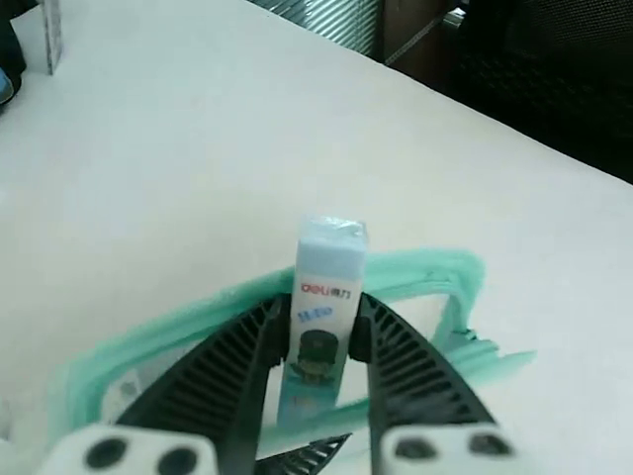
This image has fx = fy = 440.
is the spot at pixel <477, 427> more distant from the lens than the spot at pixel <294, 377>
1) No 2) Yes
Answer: 1)
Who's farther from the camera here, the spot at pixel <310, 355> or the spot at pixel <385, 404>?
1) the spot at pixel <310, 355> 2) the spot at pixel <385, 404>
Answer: 1)
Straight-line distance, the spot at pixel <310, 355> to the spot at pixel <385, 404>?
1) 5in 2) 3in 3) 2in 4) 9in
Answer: 3)
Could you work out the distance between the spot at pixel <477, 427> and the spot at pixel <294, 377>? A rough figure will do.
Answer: 3in
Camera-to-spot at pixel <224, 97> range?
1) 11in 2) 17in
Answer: 2)
